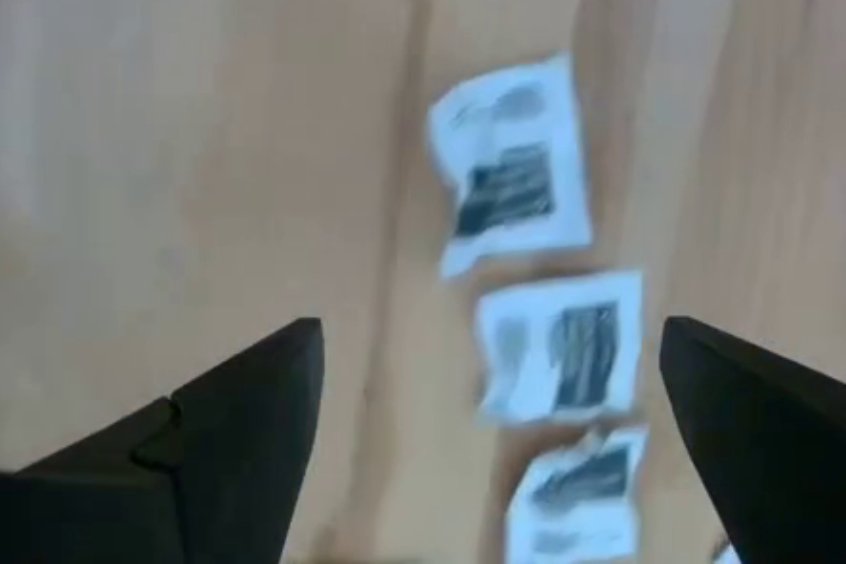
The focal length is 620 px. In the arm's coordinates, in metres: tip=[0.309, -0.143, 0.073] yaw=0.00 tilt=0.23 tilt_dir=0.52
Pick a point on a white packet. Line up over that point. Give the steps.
White packet: pixel (501, 119)
Spot straight below the gripper: (416, 236)
Error right in the picture ≈ 0.025 m
Error up in the picture ≈ 0.034 m
Picture right, in the arm's axes = (cos(yaw), sin(yaw)) = (cos(0.00), sin(0.00)) = (1.000, 0.000)
Picture up, in the arm's axes = (-sin(yaw), cos(yaw)) = (0.000, 1.000)
Move = error right * picture right + error up * picture up = 0.025 * (1.000, 0.000) + 0.034 * (0.000, 1.000) = (0.025, 0.034) m
New position = tip + move = (0.309, -0.143) + (0.025, 0.034) = (0.334, -0.109) m
Length of the move = sqrt(0.025^2 + 0.034^2) = 0.042 m
Lined up to begin with (within 0.02 m)? 0.042 >= 0.02, so no
